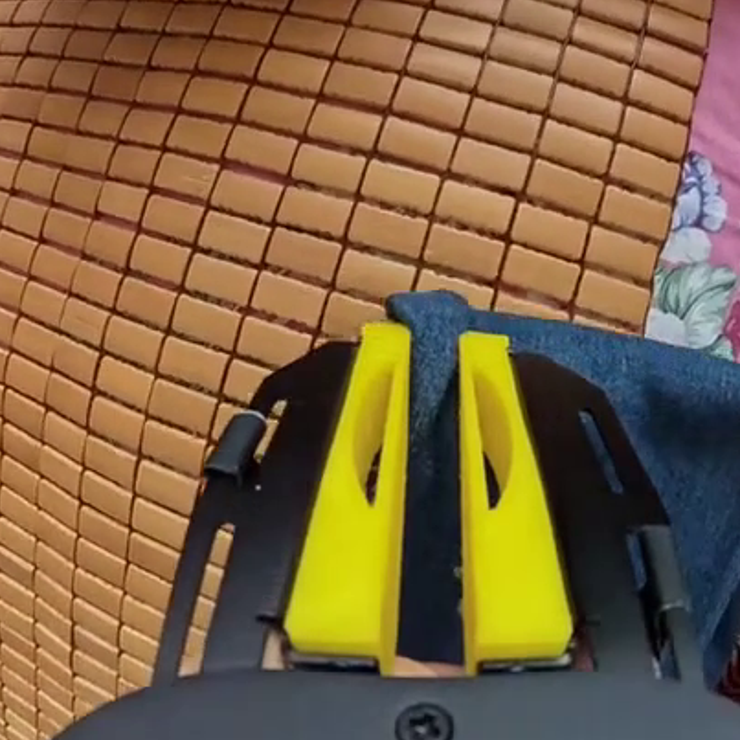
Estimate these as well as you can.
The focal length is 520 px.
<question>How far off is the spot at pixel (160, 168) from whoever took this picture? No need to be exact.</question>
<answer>11 inches</answer>
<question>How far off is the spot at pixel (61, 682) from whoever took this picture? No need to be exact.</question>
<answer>12 inches</answer>
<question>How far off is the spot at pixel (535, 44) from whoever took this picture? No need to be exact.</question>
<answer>9 inches</answer>
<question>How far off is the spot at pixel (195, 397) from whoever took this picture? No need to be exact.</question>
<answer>11 inches</answer>
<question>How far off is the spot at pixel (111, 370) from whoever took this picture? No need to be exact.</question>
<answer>11 inches</answer>
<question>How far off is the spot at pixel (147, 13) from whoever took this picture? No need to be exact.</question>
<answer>10 inches</answer>
